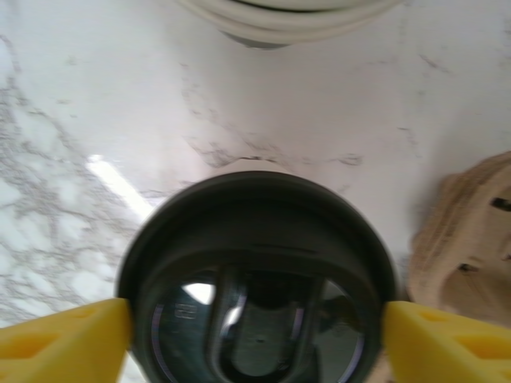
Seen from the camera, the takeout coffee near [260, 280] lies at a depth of 0.079 metres.
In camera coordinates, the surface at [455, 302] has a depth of 0.177 metres.
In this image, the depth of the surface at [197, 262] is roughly 0.076 metres.
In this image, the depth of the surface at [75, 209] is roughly 0.203 metres.
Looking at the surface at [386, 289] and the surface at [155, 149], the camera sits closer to the surface at [386, 289].
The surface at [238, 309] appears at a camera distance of 0.082 metres.
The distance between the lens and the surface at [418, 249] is 0.170 metres.
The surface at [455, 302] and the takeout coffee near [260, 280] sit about 0.155 metres from each other.
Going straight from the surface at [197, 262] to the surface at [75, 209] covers 0.163 metres.
